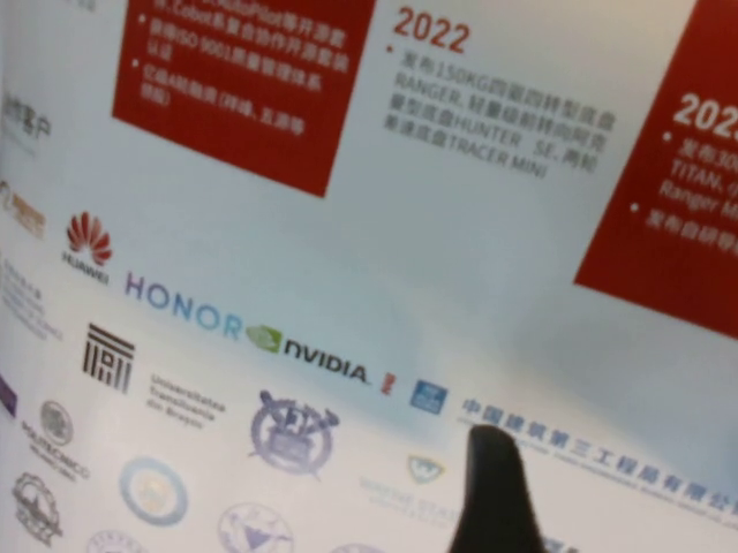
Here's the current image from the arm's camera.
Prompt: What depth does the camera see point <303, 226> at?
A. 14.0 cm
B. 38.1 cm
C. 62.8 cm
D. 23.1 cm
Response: A.

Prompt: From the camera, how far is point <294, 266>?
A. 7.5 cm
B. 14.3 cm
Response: B.

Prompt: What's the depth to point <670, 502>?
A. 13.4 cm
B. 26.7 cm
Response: A.

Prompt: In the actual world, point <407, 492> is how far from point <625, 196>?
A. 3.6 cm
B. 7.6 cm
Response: B.

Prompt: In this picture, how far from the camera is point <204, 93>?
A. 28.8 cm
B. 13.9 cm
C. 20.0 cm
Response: B.

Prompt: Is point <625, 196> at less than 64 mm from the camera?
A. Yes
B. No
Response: B.

